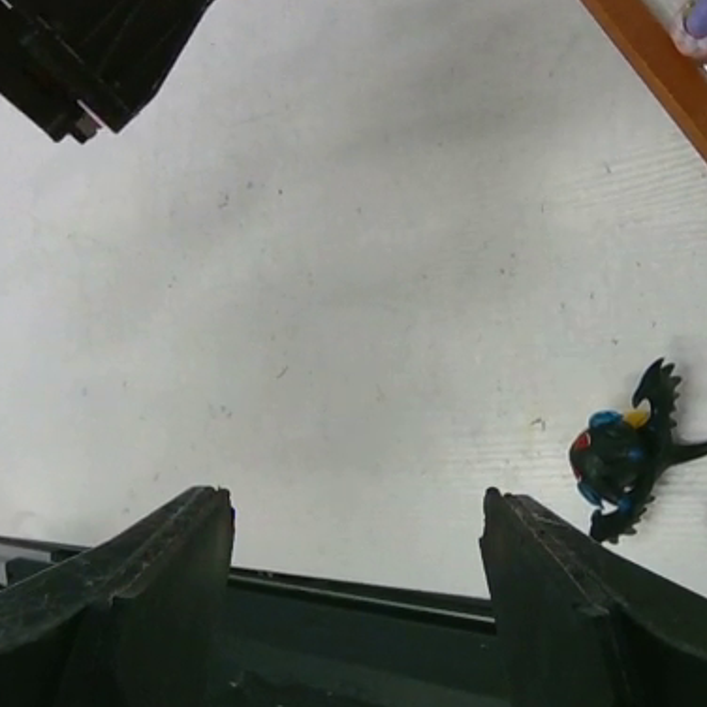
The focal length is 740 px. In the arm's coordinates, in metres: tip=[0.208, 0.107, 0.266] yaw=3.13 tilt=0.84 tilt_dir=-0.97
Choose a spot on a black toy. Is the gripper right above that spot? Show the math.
Black toy: pixel (621, 455)
Spot straight below the gripper: (640, 294)
Error right in the picture ≈ 0.009 m (measured parallel to the ground, though from here the point appears left of the landing spot)
Error up in the picture ≈ -0.068 m
Picture right, in the arm's axes = (cos(yaw), sin(yaw)) = (cos(3.13), sin(3.13)) = (-1.000, 0.012)
Picture up, in the arm's axes = (-sin(yaw), cos(yaw)) = (-0.012, -1.000)
Move = error right · picture right + error up · picture up = 0.009 · (-1.000, 0.012) + (-0.068) · (-0.012, -1.000) = (-0.008, 0.068) m
Goal = tip + move = (0.208, 0.107) + (-0.008, 0.068) = (0.200, 0.175) m
Length of the move = √((-0.008)² + 0.068²) = 0.068 m
Lined up (within 0.02 m)? 0.068 ≥ 0.02, so no
